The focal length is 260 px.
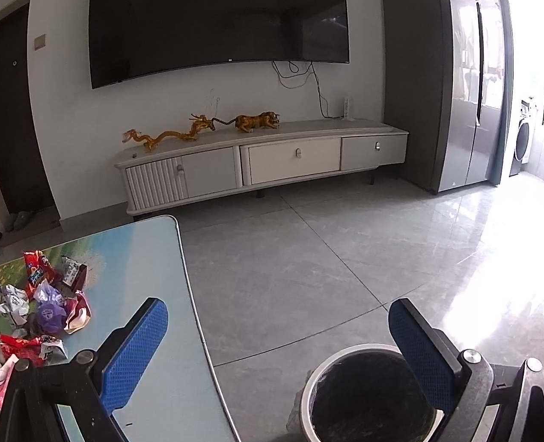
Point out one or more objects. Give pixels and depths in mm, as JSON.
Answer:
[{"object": "long cream media cabinet", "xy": [261, 163], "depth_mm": 1403}, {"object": "dark bag", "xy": [368, 403], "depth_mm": 472}, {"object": "big dark wall-mounted television", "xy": [218, 9], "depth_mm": 1093}]

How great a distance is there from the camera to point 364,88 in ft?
5.58

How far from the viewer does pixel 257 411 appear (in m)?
0.55

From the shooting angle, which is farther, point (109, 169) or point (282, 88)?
point (282, 88)

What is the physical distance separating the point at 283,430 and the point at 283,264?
666mm

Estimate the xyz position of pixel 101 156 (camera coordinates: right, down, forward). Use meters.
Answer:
(-1.015, -0.388, 1.299)

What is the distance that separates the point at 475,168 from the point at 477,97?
0.59 m

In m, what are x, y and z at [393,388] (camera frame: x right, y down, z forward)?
(0.252, 0.347, 0.423)

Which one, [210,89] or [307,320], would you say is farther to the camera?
[210,89]

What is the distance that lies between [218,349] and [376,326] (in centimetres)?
51.0

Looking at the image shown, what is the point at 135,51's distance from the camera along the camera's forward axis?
3.447ft

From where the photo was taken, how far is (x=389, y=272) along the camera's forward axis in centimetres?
98.6

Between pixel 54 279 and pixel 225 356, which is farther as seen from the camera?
pixel 225 356

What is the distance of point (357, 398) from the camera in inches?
18.42

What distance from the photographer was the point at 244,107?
148.4 centimetres

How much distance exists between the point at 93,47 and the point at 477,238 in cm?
235.2

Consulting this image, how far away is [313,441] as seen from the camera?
0.28m

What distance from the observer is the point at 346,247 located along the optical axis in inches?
45.30
